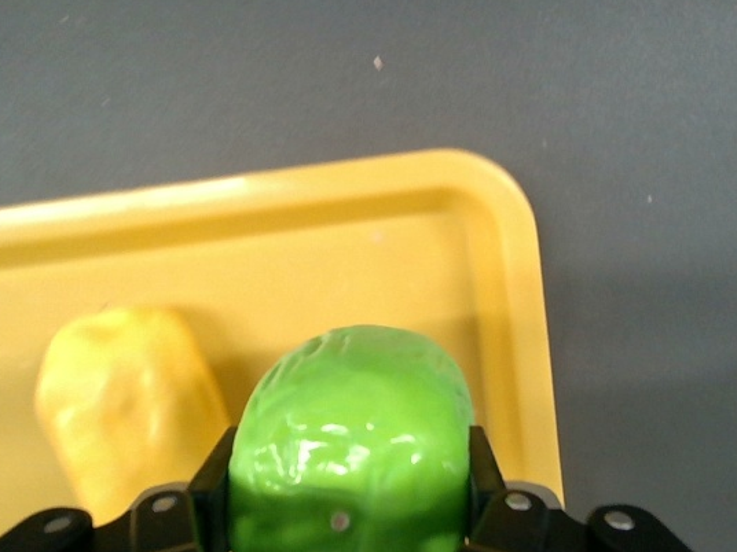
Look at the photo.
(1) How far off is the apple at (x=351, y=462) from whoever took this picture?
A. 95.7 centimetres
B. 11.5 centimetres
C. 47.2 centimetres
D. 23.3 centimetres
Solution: B
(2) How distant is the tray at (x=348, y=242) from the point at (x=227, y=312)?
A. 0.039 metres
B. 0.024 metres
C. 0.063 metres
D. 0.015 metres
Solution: C
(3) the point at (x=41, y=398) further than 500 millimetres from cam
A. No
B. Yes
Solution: A
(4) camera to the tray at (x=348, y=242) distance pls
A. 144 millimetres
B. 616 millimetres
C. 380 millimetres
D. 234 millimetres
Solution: D
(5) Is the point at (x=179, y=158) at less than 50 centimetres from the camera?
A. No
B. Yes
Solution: B
